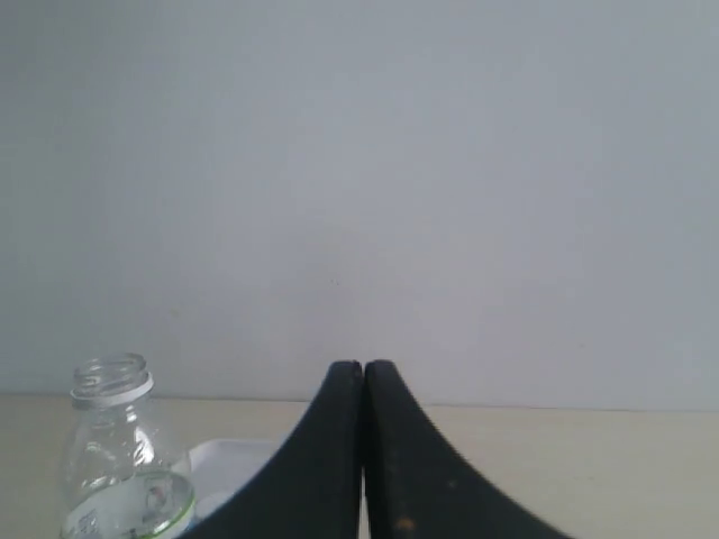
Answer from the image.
estimated 3D distance, the plain pale wall near <360, 168> to point <601, 81>: 0.28 m.
estimated 3D distance, point <175, 466> to point <310, 347>: 0.43 m.
estimated 3D distance, point <367, 121> to point <526, 60>: 0.19 m.
estimated 3D distance, point <151, 434> to point <462, 142>: 0.47 m.
estimated depth of the plain pale wall near <360, 168>: 0.67 m.
farther one between point <310, 347> and point <462, 142>: Point <310, 347>.
